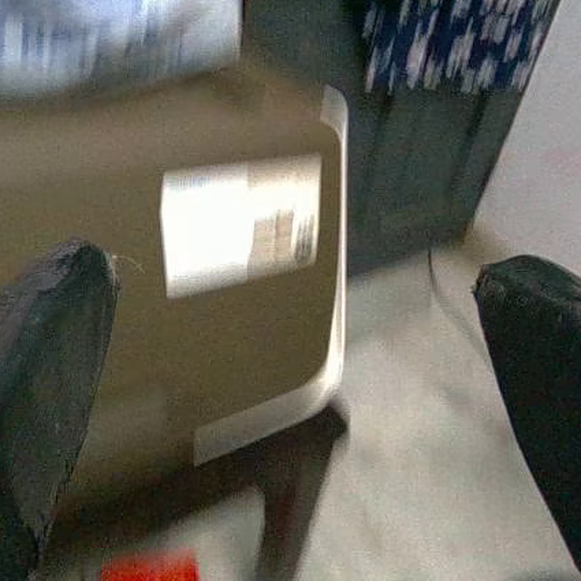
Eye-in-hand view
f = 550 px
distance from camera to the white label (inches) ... 12.0
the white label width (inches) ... 2.6
